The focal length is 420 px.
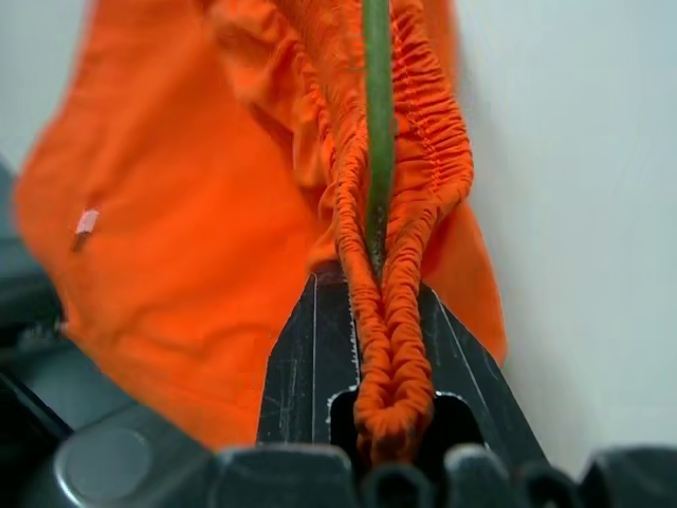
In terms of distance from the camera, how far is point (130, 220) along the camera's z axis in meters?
0.180

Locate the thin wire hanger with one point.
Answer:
[377,94]

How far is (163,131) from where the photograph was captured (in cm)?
17.9

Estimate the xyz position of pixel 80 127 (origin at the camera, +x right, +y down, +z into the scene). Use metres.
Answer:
(-0.118, -0.058, 0.195)

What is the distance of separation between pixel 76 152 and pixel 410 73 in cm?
16.8

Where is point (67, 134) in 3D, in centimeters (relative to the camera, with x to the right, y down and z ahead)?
(-12.6, -5.5, 19.6)

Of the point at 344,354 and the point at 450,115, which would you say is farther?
the point at 450,115

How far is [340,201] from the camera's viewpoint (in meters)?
0.079

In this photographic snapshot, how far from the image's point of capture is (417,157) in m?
0.090

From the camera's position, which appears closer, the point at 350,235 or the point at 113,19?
the point at 350,235

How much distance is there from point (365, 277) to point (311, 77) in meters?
0.069

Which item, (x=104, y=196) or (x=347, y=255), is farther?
(x=104, y=196)

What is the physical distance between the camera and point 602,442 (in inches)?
6.82

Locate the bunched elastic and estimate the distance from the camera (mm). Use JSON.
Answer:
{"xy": [396, 348], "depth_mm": 62}

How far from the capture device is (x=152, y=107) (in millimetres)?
181

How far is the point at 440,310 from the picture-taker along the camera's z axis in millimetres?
67

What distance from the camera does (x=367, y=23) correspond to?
71 millimetres

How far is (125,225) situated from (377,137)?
0.471ft

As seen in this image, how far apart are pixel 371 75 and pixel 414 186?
2.4cm
